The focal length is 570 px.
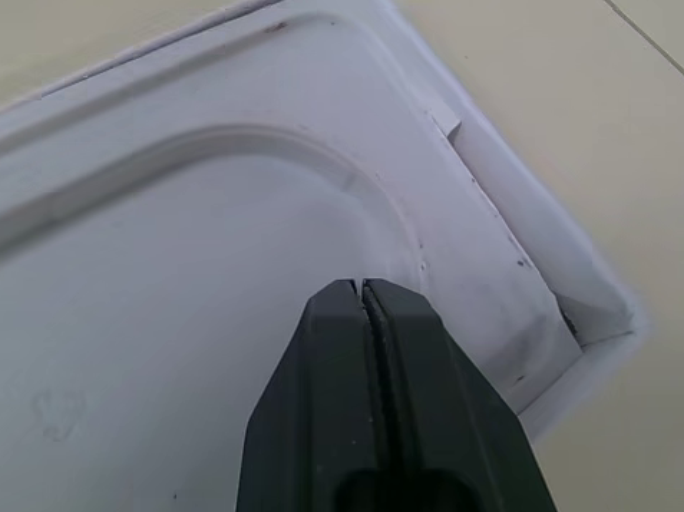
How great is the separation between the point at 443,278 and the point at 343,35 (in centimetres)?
5.9

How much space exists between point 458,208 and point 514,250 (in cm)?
1.3

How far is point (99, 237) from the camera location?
9.7 centimetres

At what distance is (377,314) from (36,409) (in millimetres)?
56

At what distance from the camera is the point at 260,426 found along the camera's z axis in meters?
0.07

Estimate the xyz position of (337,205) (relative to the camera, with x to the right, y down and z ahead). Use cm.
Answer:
(-0.1, -1.0, 10.9)

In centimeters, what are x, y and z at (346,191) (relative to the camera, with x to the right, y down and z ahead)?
(0.1, -1.2, 11.0)

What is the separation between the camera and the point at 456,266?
106 millimetres

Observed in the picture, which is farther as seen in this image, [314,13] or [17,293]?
[314,13]

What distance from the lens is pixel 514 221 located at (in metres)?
0.12

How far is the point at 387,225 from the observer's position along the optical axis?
10.8cm

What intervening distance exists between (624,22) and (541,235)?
95mm

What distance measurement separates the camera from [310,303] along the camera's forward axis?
0.274 ft

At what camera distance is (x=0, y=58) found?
118 mm

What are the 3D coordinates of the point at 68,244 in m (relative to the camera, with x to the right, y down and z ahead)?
(-0.047, -0.002, 0.095)

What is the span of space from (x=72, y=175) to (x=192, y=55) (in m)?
0.04

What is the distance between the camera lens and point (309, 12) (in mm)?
126

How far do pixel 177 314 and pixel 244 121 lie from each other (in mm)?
39

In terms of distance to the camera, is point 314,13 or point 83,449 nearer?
point 83,449

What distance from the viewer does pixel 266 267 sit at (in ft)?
0.34

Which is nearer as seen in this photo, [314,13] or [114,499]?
[114,499]
